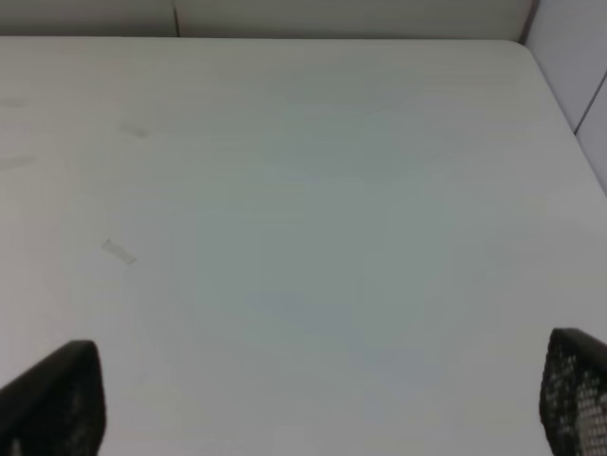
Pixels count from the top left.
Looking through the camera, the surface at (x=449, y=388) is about 15.2 inches away.
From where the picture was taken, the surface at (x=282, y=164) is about 20.9 inches away.
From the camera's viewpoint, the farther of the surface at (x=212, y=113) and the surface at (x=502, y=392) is the surface at (x=212, y=113).
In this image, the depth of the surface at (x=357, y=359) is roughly 15.6 inches.
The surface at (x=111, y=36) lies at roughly 26.4 inches from the camera.
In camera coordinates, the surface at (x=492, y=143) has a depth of 22.2 inches.
